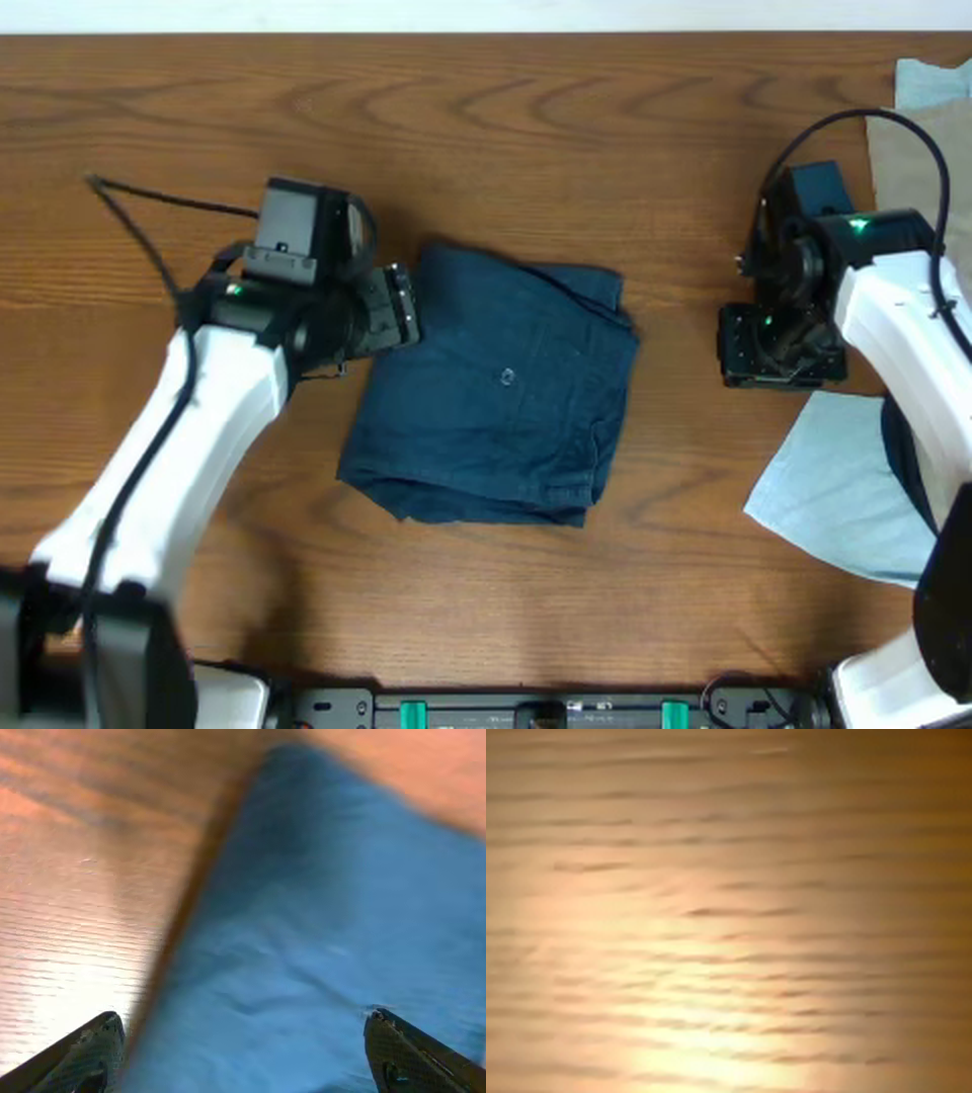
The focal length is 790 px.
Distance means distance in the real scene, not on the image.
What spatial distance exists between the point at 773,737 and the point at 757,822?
17 mm

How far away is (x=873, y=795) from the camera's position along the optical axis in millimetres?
156

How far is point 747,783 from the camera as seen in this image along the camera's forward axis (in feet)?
0.515

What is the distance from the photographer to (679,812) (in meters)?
0.160

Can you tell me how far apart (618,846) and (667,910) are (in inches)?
0.67

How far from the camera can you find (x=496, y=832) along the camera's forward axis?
0.165m

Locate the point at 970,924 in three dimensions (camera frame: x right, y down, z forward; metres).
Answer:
(0.050, 0.003, 0.166)

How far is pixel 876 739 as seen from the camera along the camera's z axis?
0.499ft

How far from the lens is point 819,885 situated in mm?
165

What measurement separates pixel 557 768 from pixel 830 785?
5.4 centimetres

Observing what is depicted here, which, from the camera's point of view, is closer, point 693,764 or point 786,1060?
point 693,764

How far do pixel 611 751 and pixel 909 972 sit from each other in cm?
7.8

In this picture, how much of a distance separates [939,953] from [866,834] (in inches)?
1.23

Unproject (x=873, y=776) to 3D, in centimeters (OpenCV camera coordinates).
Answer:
(2.8, -2.6, 15.5)

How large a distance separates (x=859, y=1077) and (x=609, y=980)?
0.062m

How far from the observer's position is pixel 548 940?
17.4 centimetres

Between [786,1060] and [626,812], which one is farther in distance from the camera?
[786,1060]

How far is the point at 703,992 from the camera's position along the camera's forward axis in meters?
0.177

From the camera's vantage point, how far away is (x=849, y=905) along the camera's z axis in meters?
0.166

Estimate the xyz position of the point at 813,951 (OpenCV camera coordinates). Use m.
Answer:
(0.018, 0.009, 0.171)
